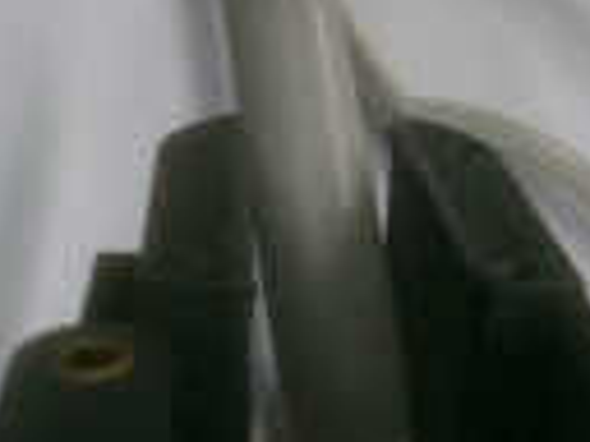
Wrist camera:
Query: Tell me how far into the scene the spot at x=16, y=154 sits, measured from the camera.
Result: Approx. 19.0 centimeters
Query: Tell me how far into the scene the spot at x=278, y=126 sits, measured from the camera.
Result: Approx. 9.8 centimeters
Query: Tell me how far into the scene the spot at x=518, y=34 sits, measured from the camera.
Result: Approx. 27.2 centimeters
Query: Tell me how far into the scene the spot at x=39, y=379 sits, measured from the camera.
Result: Approx. 6.7 centimeters
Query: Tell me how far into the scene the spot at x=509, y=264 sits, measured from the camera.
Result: Approx. 8.0 centimeters
